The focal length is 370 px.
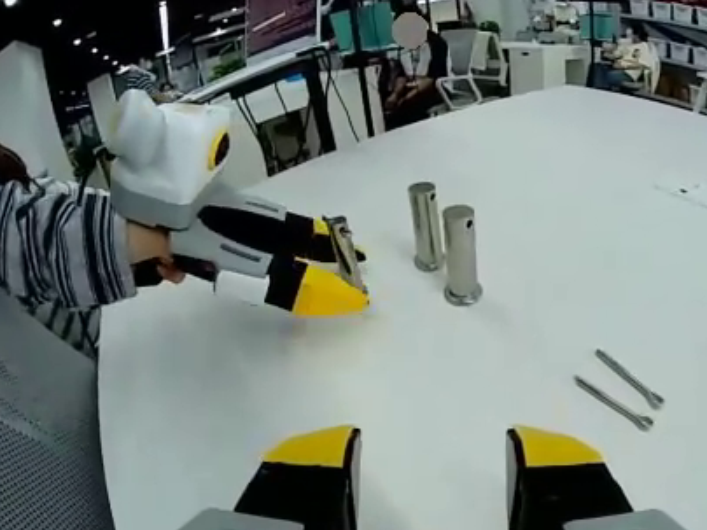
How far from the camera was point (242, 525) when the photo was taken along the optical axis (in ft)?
0.19

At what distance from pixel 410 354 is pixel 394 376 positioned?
19mm

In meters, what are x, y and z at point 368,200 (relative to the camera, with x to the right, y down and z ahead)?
(0.016, -0.071, 0.404)

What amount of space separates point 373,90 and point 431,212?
1.98 m

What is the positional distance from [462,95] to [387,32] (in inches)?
37.18

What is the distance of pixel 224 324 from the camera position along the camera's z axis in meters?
0.28

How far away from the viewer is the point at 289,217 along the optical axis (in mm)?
268

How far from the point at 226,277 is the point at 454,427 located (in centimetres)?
15.1

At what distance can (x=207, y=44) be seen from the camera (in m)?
4.28

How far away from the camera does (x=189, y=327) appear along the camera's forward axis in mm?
285

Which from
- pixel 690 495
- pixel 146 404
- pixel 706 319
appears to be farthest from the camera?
pixel 146 404

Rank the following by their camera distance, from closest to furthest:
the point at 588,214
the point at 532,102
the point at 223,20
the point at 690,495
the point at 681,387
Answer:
the point at 690,495 < the point at 681,387 < the point at 588,214 < the point at 532,102 < the point at 223,20

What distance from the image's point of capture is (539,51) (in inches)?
100.10

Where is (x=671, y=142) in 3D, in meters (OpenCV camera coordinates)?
(0.505, -0.207, 0.413)

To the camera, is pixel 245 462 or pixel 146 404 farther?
pixel 146 404

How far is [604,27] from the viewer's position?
7.904 feet

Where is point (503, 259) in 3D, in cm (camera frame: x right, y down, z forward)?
(11.4, -0.4, 26.8)

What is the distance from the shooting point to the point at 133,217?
19.4cm

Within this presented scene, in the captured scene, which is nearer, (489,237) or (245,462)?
(245,462)

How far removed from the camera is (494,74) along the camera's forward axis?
306.2cm

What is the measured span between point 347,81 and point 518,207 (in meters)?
1.83

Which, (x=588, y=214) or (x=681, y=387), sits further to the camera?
(x=588, y=214)

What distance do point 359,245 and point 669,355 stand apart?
25.9cm
